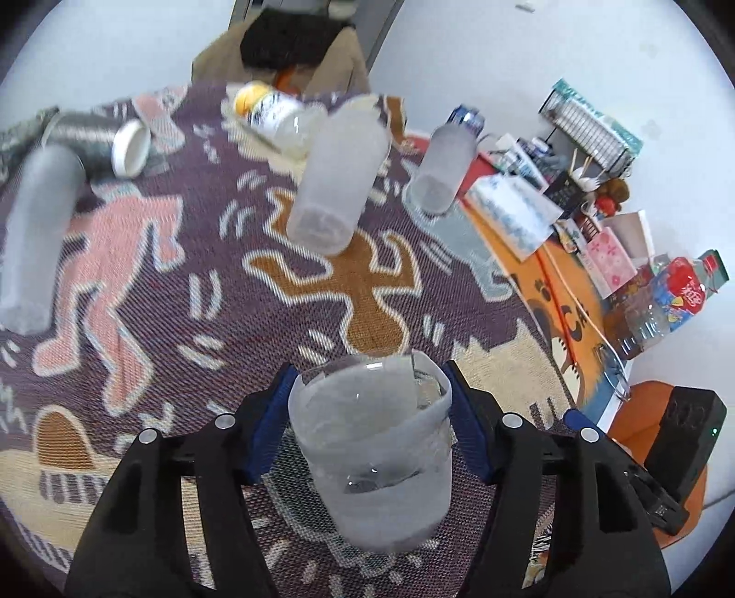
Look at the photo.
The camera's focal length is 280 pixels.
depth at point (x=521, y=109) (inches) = 28.6
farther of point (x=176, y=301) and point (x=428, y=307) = point (x=428, y=307)
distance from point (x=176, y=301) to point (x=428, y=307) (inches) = 8.5
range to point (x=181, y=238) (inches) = 7.9
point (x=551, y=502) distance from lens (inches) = 7.3
